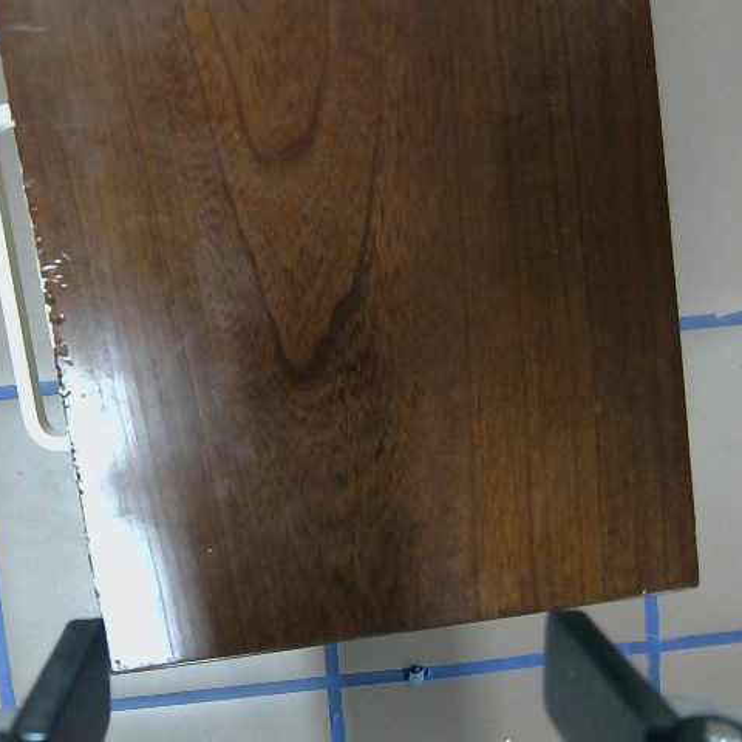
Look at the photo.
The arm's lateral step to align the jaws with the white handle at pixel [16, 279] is 138 mm to the left.
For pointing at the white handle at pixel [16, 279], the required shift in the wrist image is up.
